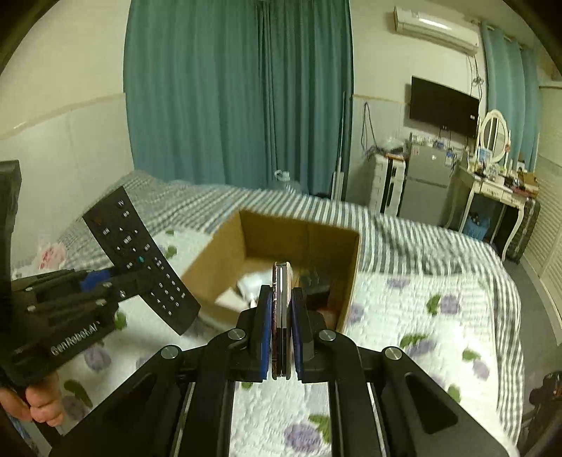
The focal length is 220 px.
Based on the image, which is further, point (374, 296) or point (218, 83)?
point (218, 83)

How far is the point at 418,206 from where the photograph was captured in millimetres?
1580

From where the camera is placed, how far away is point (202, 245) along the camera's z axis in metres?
0.462

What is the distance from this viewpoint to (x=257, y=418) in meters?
0.205

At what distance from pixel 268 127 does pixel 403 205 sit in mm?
1590

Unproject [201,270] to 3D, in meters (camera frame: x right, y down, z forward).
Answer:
(-0.119, 0.053, 0.309)

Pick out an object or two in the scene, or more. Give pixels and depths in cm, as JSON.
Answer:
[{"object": "box", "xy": [344, 267], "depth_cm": 38.4}, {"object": "thin dark-red patterned card case", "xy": [281, 309], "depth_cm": 10.4}]

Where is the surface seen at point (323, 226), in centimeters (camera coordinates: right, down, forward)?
(7.1, -1.4, 35.3)

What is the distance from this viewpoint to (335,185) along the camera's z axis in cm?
222.7

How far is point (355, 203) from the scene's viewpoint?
2216mm

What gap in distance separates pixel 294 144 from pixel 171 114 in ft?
4.692

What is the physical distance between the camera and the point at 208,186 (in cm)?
73.4

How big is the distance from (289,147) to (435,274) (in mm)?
2180

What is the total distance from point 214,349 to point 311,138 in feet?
7.567

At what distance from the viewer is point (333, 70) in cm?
162.5

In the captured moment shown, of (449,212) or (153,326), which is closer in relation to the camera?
(153,326)

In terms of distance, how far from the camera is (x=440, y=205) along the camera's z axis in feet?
4.920

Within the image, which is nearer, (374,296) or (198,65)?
(374,296)
